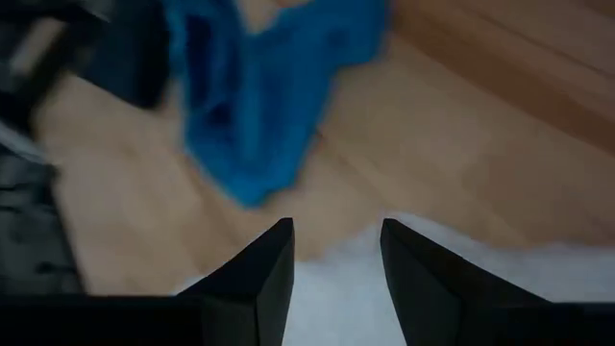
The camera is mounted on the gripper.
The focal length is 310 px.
what depth is the spot at column 390, row 191 at
Measure in inches. Number only. -> 10.0
Measure how far the spot at column 169, row 239 and the spot at column 393, row 68 are from each other. Measure in inches. Number only. -> 11.4
How far is the spot at column 514, row 18 from where the picture was taken in inches? Number only. -> 9.6
Say the depth of the spot at column 415, row 317. Measure in inches. Number only. -> 3.1
Is the camera closer to the spot at column 556, row 38 than to the spot at column 169, row 239? -> yes
How far away does the spot at column 432, row 86 sit from the point where this was shot in inches? Number only. -> 10.2
Estimate how far the spot at column 390, row 191 lies from the spot at column 514, row 18 in the physical scene. Measure in inches. Number only. -> 6.6
